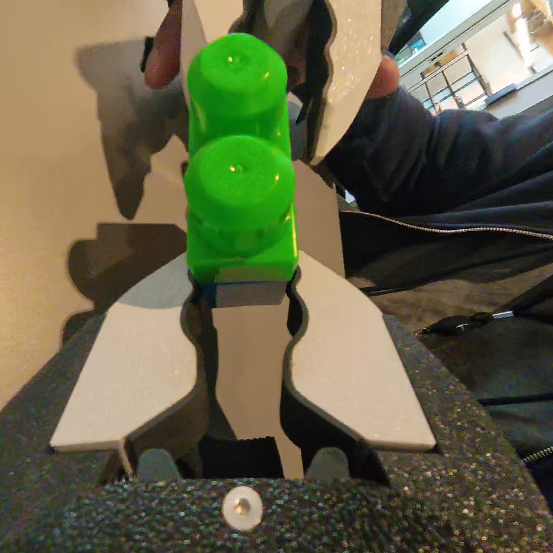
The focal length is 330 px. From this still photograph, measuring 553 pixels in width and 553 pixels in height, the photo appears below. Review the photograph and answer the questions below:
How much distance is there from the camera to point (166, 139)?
0.642 ft

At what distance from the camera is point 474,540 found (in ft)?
0.168

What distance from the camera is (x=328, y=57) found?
0.137m

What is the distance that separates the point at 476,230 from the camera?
0.342 metres

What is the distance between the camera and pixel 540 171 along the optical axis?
1.151 feet

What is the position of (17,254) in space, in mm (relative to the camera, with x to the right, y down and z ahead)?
(-92, -8, 109)

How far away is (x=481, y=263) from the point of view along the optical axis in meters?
0.335

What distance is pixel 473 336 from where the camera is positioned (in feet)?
1.070

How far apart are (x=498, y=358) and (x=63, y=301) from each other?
33.5cm

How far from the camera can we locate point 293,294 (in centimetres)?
10.2

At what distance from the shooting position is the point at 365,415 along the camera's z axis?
0.067 meters

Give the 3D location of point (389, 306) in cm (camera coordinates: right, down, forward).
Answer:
(12.2, 3.5, 38.2)

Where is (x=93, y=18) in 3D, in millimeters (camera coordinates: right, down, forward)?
(-104, -145, 182)

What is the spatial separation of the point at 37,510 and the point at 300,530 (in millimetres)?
41
